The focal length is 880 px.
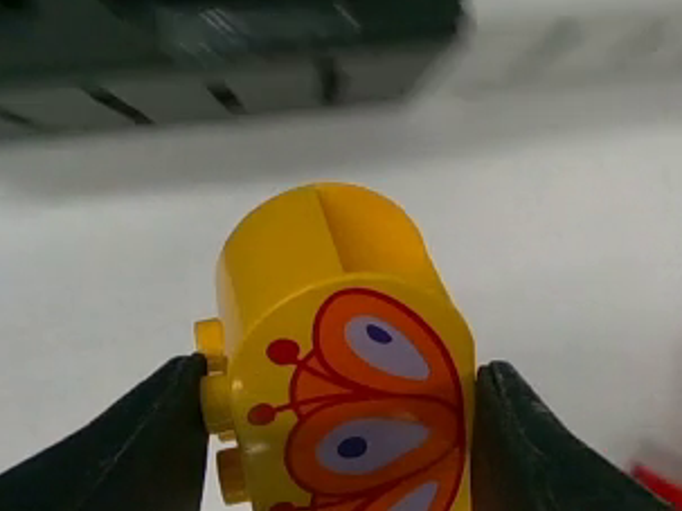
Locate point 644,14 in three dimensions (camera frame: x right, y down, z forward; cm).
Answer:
(7.8, -6.2, 22.5)

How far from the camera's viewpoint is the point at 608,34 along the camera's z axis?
9.80 inches

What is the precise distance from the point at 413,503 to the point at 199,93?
0.149m

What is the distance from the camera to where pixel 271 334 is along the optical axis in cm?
12.7

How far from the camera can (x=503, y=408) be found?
11.8 centimetres

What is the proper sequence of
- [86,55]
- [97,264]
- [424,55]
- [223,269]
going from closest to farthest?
[223,269] → [86,55] → [424,55] → [97,264]

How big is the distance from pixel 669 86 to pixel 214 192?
0.595 ft

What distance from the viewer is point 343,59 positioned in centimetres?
22.1

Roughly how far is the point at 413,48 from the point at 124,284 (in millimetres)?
168

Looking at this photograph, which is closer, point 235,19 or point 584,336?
point 235,19

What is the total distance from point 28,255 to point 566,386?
214mm

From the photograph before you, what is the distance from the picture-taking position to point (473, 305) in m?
0.342

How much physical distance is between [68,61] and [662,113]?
0.233 m

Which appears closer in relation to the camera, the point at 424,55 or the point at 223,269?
the point at 223,269

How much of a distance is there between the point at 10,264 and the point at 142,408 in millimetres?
239

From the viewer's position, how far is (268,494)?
139 millimetres

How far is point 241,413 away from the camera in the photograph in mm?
132

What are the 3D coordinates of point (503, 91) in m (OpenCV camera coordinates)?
(0.063, -0.063, 0.340)

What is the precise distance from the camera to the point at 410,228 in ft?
0.486

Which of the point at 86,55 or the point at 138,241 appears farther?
the point at 138,241

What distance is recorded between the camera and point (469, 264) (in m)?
0.342

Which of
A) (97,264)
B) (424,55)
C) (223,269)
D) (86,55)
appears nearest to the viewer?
(223,269)

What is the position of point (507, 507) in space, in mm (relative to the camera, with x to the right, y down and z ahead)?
(18, 27, 93)
